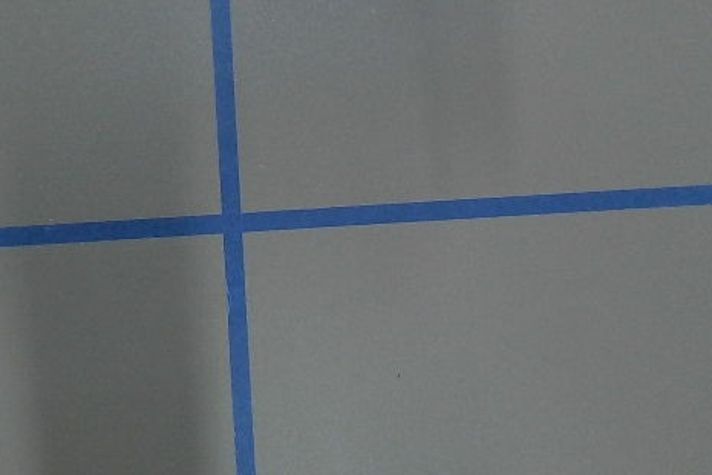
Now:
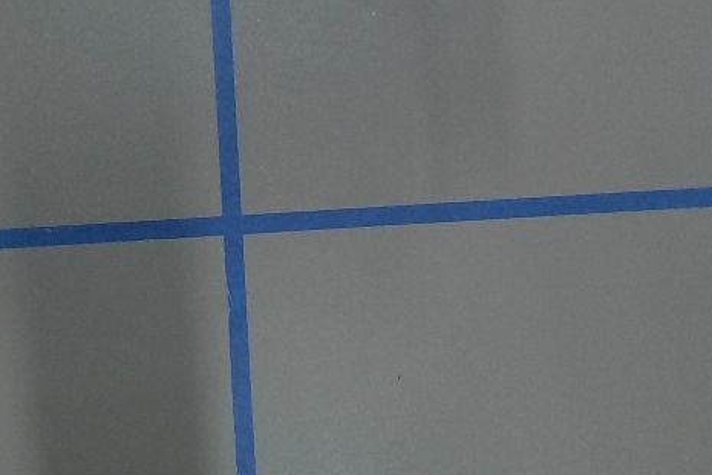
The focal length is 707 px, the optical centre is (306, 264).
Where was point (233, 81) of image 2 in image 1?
[232, 79]
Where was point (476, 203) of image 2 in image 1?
[476, 200]
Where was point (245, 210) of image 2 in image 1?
[244, 208]
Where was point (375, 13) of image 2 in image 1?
[375, 10]
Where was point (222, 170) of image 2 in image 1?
[222, 168]
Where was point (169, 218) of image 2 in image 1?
[168, 216]
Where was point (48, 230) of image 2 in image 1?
[47, 228]
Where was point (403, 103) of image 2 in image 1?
[402, 101]
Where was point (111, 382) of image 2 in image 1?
[110, 380]
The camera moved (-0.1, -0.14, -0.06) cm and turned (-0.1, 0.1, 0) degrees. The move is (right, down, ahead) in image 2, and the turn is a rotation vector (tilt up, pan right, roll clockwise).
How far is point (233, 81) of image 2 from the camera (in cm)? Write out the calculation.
In image 1: (232, 79)
Lens distortion: small
With the camera's turn undone = (232, 79) rotated by (0.1, -0.1, 0) degrees = (231, 78)
Parallax in y = 78 - 81 = -3 px, too small to triangulate
Depth by eye: about 36.3 cm
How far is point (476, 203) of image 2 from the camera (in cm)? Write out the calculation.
In image 1: (476, 200)
Lens distortion: small
With the camera's turn undone = (476, 200) rotated by (0.1, -0.1, 0) degrees = (475, 199)
Parallax in y = 199 - 203 = -4 px, too small to triangulate
Depth by eye: about 36.3 cm
